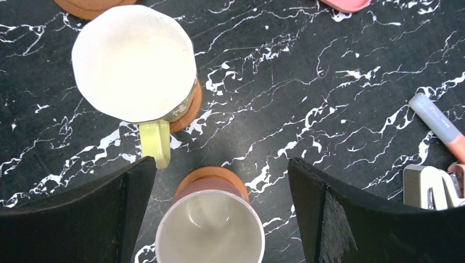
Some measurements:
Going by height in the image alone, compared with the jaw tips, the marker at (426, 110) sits higher.
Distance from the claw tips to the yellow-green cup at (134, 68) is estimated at 9.4 cm.
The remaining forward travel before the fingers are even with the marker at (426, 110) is 13.4 cm.
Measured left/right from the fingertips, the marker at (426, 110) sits 26.3 cm right.
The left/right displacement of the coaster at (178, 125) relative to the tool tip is 5.4 cm left.
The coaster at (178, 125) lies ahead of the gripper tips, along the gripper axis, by 10.3 cm.
